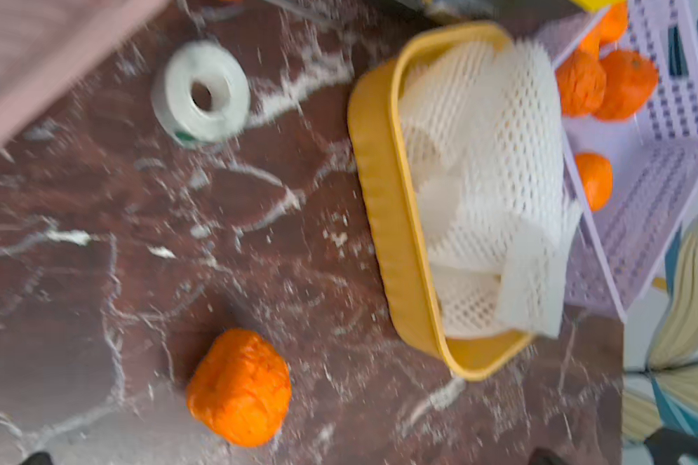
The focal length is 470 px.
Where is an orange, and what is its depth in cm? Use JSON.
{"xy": [592, 164], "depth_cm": 50.6}
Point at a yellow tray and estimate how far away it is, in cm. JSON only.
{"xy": [475, 357], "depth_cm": 37.1}
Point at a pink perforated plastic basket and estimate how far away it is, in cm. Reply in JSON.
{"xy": [657, 149], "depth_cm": 64.4}
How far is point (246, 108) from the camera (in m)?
0.297
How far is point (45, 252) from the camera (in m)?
0.259
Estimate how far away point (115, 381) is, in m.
0.278
